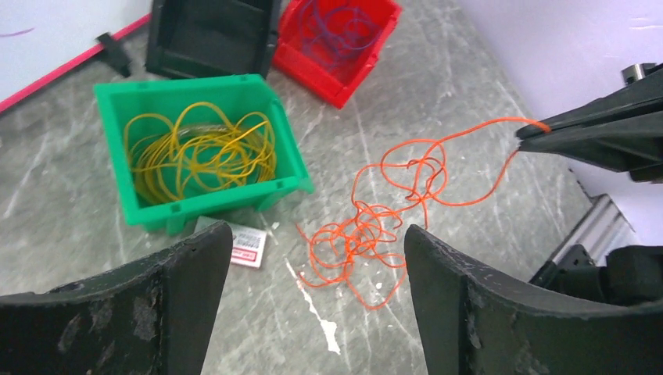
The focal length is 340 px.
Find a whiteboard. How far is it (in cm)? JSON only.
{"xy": [51, 29], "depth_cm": 29.2}
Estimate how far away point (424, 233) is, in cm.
12.7
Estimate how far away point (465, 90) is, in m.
0.611
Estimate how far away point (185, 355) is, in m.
0.103
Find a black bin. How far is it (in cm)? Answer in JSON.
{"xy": [213, 35], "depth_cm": 42.1}
